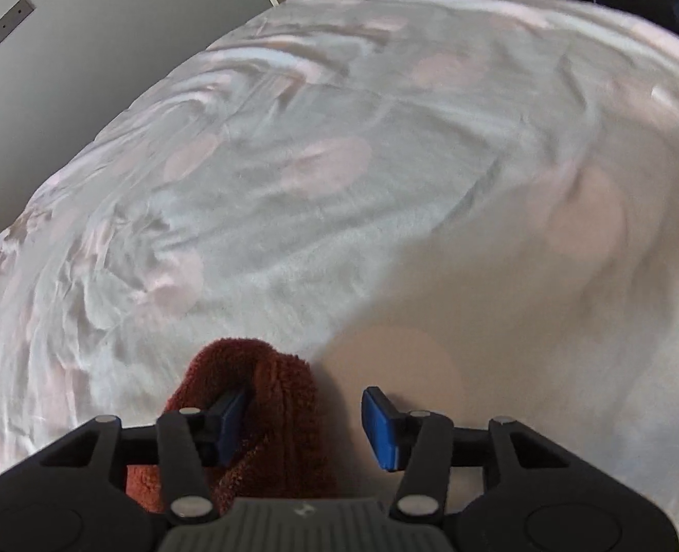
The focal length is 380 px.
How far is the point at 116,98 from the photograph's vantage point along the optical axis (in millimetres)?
1241

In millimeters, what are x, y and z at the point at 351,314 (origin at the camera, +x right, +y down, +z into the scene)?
(6, 20, 203)

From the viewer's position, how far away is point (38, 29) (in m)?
0.898

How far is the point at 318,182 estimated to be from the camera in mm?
274

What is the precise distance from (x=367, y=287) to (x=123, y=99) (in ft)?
5.084

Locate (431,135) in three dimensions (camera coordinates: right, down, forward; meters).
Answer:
(0.068, -0.102, 0.261)

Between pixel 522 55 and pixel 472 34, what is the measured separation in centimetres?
7.6

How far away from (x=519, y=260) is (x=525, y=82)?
182mm

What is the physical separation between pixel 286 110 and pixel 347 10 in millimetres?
314

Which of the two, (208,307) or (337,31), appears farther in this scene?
(337,31)

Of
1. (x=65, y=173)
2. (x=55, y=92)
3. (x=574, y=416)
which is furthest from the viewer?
(x=55, y=92)

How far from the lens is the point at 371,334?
19.3 cm

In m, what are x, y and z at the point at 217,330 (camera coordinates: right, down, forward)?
(-0.076, 0.034, 0.231)

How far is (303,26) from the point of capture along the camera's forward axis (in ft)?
1.759

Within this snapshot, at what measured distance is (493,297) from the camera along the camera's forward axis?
0.590 ft

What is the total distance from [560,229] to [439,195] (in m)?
0.077

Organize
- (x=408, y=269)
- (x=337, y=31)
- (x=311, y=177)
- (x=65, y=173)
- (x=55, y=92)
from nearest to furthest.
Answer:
(x=408, y=269)
(x=311, y=177)
(x=337, y=31)
(x=65, y=173)
(x=55, y=92)

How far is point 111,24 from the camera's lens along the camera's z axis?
1061 mm

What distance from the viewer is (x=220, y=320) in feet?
0.770

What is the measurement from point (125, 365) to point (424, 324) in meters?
0.211

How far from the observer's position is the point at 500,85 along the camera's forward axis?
27.1 cm

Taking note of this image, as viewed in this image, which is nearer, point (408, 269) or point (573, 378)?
point (573, 378)
